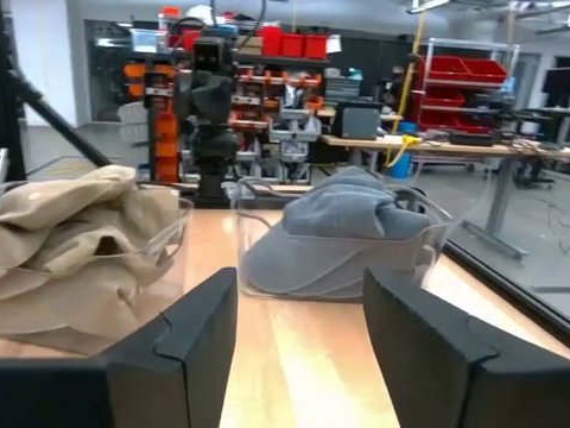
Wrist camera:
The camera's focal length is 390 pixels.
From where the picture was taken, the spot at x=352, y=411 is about 0.278 m away.
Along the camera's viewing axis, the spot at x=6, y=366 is 0.033 m out.
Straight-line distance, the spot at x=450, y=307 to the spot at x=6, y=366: 0.075 m.
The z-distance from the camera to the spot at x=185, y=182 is 0.691 m.
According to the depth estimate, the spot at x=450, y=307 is 0.079 m from the camera.
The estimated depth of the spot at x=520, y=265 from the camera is 2.406 m.
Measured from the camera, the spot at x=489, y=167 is 2.952 m away.
